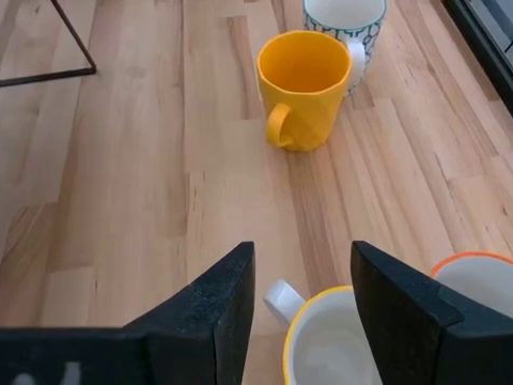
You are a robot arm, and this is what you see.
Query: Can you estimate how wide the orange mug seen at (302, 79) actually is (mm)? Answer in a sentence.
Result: The breadth of the orange mug seen at (302, 79) is about 82 millimetres.
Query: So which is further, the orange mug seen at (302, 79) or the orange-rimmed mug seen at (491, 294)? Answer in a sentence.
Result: Measured from the camera, the farther of the orange mug seen at (302, 79) and the orange-rimmed mug seen at (491, 294) is the orange mug.
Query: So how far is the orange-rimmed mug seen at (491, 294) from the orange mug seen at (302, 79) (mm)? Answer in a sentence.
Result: The vector from the orange-rimmed mug seen at (491, 294) to the orange mug seen at (302, 79) has a length of 269 millimetres.
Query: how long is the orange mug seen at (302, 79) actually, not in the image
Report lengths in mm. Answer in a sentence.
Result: Along its longest axis, the orange mug seen at (302, 79) measures 123 millimetres.
